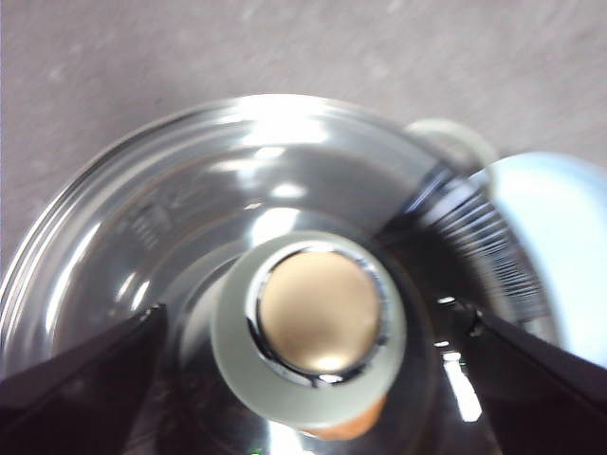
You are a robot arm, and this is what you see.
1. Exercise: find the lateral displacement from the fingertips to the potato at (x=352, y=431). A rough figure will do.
Something like 15 millimetres right.
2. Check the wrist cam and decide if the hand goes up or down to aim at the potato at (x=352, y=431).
Down, toward the potato at (x=352, y=431).
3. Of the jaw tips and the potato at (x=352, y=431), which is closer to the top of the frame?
The jaw tips are nearer the top of the frame than the potato at (x=352, y=431).
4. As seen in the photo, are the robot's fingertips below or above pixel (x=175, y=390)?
The robot's fingertips appear above pixel (x=175, y=390) in the photo.
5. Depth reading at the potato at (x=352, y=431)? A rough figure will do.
I'd say 155 millimetres.
